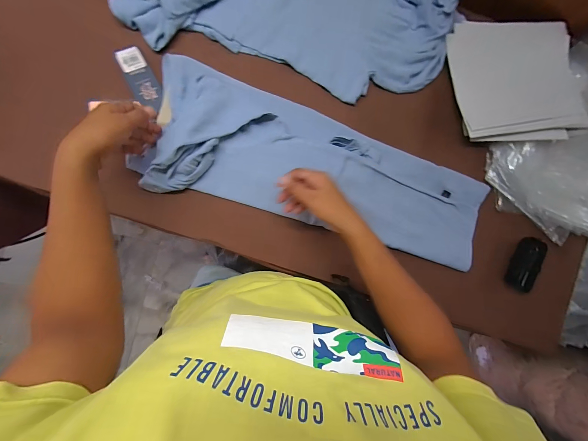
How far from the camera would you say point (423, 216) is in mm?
523

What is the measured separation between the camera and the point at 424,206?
1.714 feet

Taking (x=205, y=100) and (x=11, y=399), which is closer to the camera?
(x=11, y=399)

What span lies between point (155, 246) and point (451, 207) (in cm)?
123.0

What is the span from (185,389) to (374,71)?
0.56 meters

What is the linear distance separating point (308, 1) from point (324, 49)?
94 millimetres

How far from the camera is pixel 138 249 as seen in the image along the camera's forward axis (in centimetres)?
125.1

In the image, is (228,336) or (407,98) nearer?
(228,336)

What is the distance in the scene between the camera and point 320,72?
486 mm

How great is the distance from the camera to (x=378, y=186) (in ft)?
1.62

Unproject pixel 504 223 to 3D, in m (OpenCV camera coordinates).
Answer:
(0.441, 0.006, 0.544)

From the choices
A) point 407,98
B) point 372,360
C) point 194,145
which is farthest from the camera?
point 407,98

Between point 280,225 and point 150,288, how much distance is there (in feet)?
3.43

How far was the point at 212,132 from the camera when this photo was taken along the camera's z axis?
1.379ft

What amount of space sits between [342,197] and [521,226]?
454 mm

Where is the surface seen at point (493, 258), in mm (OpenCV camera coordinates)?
(419, 81, 546)

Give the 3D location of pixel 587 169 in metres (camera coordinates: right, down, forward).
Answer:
(0.571, -0.099, 0.506)

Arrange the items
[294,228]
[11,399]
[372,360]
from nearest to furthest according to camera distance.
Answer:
[11,399] < [372,360] < [294,228]

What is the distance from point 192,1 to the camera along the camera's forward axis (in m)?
0.43

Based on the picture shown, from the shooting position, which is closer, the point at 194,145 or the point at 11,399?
the point at 11,399

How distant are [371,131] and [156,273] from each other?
3.817ft

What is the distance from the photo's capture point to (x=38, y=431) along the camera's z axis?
0.13 metres

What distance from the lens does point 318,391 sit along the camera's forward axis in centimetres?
19.3
